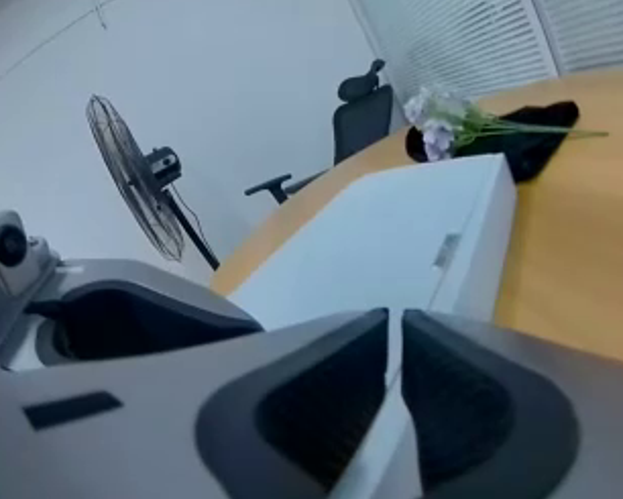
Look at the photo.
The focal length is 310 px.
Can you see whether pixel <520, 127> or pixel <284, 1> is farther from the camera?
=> Pixel <284, 1>.
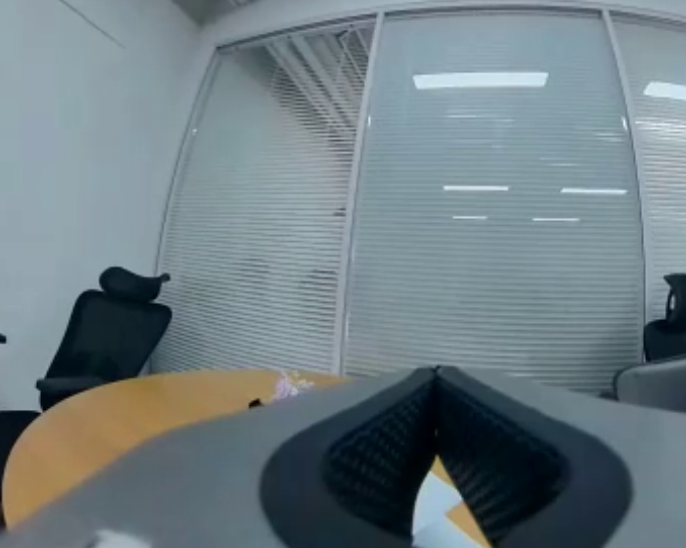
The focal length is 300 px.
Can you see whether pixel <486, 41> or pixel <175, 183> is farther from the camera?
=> Pixel <175, 183>.
